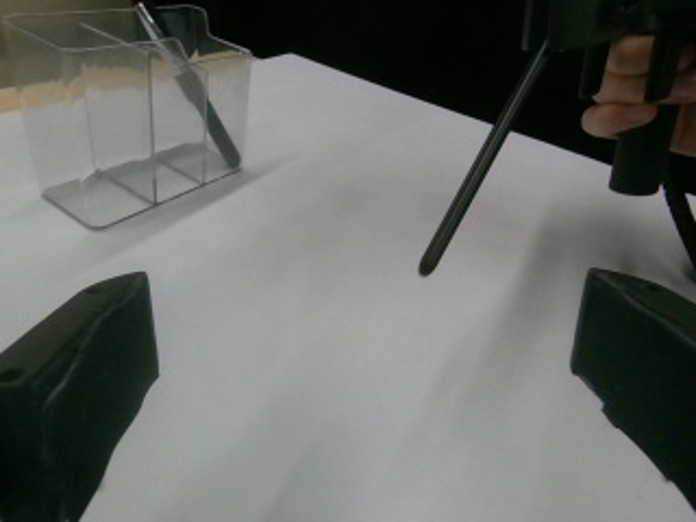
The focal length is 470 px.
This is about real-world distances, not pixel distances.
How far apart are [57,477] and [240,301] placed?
0.601 feet

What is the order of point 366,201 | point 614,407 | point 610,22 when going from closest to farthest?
point 614,407, point 610,22, point 366,201

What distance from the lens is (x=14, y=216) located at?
0.842 ft

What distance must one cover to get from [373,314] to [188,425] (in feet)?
0.366

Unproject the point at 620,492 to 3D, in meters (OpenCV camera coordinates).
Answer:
(0.111, 0.095, 0.199)

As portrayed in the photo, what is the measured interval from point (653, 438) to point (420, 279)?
0.690ft

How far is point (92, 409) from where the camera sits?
0.068 metres

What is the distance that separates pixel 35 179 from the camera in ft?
0.946

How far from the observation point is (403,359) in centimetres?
23.3

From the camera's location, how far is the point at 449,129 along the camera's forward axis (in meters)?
0.502

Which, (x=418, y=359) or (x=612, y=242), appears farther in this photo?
(x=612, y=242)

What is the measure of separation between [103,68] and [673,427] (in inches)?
9.85

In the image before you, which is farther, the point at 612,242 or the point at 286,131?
the point at 286,131

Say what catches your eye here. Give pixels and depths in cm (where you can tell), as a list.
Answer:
- held brush [481, 164]
- organiser [118, 120]: 23.9 cm

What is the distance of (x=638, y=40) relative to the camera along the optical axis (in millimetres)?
223

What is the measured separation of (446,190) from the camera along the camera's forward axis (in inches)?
15.33

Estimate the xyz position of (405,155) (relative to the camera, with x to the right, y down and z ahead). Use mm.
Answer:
(51, -95, 429)

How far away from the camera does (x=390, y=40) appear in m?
0.912
